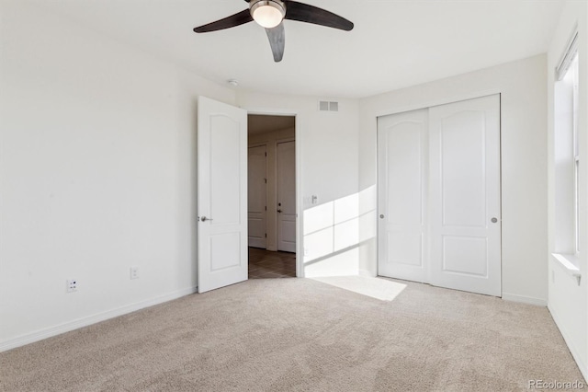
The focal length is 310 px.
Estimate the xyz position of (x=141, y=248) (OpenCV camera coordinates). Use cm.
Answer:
(-155, 54, 316)

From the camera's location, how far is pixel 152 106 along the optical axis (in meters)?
3.25

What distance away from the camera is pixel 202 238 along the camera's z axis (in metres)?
3.64

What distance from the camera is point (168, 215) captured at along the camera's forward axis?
3.42m

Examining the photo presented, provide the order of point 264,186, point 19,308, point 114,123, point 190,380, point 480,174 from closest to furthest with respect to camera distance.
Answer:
point 190,380
point 19,308
point 114,123
point 480,174
point 264,186

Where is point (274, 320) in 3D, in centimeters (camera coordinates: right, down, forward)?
(-18, 113, 282)

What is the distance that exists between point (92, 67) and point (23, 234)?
4.98 ft

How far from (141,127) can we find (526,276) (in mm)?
4291

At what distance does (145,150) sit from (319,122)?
93.1 inches

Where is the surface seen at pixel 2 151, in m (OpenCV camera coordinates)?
(-2.11, -0.32, 2.24)

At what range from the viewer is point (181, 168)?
3.57 metres

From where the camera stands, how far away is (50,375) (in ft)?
6.43

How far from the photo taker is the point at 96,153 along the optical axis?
279cm

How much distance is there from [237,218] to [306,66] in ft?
6.71

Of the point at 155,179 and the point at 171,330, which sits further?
the point at 155,179

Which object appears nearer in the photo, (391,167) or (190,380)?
(190,380)

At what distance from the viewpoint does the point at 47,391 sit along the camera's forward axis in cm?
180

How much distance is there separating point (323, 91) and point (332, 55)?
3.45 ft

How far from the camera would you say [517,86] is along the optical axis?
3.31 m

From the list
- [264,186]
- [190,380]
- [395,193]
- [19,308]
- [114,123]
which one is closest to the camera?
[190,380]

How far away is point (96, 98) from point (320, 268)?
3321 millimetres

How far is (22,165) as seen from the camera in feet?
7.67
